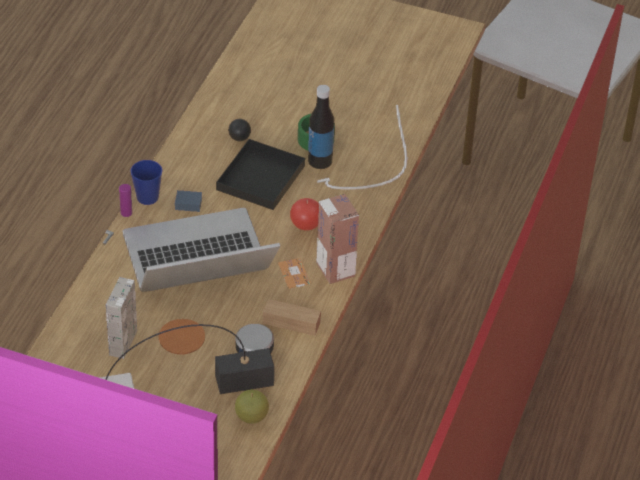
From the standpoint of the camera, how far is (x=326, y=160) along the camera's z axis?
14.884ft

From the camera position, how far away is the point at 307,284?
427.3cm

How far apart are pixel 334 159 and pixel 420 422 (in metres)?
0.905

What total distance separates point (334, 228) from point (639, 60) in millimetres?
1910

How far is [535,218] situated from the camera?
4.226 m

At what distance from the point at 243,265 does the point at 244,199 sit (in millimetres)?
291

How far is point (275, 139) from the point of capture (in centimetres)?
462.4

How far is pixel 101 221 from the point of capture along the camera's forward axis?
18.437ft

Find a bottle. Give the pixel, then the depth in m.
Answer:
(321, 131), 4.465 m

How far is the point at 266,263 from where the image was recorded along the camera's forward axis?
13.948 ft

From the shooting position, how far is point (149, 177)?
4453 mm

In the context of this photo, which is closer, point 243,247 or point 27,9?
point 243,247

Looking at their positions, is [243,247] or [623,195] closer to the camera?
[243,247]

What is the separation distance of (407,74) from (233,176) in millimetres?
596

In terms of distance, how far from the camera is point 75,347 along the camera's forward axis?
4.115 meters

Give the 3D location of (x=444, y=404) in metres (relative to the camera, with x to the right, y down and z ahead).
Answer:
(0.344, 0.455, 5.152)

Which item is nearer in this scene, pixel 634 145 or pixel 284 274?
pixel 284 274

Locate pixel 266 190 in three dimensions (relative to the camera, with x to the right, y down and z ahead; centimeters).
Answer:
(-12.9, -11.9, 448.8)
